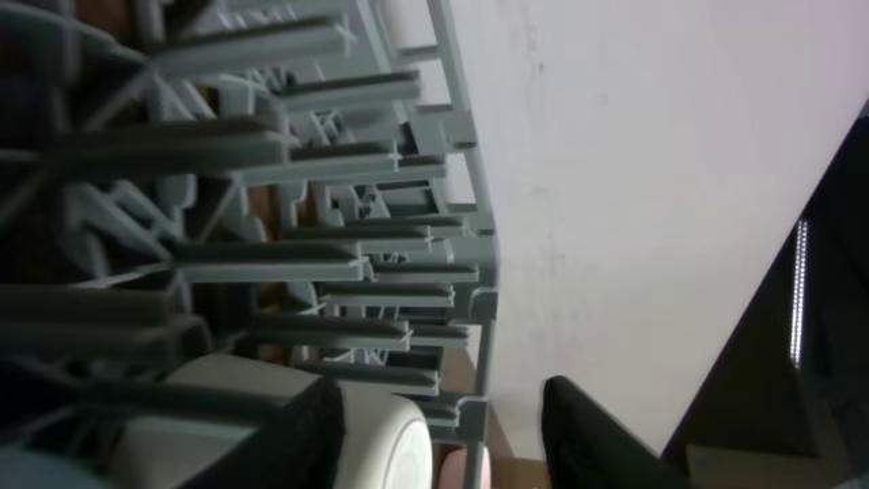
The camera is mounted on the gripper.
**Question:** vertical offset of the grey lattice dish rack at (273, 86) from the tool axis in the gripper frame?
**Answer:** 46 millimeters up

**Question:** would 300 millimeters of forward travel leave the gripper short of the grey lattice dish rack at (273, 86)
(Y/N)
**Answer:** N

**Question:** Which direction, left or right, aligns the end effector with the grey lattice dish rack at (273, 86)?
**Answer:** left

